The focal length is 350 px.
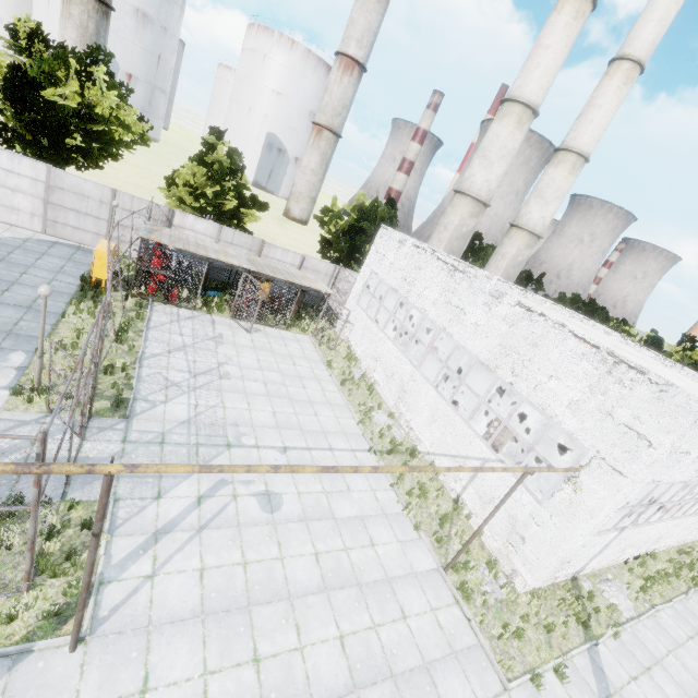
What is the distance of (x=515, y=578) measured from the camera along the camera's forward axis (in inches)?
459

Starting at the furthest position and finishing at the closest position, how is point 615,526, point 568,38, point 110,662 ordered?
point 568,38 → point 615,526 → point 110,662

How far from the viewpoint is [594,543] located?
11688mm

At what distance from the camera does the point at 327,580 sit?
9.17 meters

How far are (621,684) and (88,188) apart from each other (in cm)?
3025

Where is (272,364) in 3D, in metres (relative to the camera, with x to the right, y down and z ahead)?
(-3.87, 0.80, 17.56)

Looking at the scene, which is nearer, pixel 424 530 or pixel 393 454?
pixel 424 530

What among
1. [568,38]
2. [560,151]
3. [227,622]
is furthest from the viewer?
[560,151]

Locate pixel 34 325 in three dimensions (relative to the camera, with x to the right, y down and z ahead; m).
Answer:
(-11.64, -0.87, 12.91)

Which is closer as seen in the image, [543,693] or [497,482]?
[543,693]

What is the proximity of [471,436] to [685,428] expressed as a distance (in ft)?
21.5

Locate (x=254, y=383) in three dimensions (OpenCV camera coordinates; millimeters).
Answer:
(-4203, 1530, 15547)

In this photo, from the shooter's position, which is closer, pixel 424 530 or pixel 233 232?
pixel 424 530

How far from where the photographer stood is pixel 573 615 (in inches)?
455

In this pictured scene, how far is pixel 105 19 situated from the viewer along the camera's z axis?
155 ft

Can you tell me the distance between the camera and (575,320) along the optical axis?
35.1m

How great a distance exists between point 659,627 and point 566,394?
9.85m

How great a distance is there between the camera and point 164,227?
19.8 m

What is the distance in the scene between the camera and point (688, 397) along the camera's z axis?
886 cm

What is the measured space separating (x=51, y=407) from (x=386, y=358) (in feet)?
47.6

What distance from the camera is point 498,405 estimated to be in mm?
18984

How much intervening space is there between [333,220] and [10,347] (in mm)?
22761

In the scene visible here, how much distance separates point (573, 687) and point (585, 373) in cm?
863
